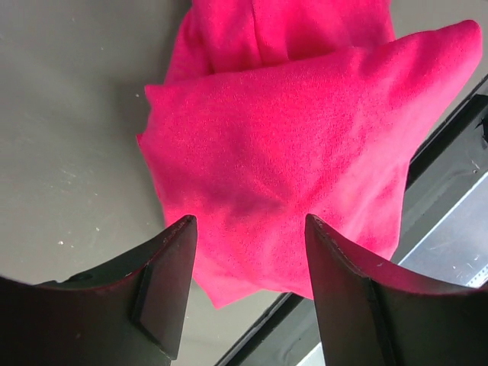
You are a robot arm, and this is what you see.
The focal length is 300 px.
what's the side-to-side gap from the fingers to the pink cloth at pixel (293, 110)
1.8 centimeters right
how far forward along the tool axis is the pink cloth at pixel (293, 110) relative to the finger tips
1.9 centimeters
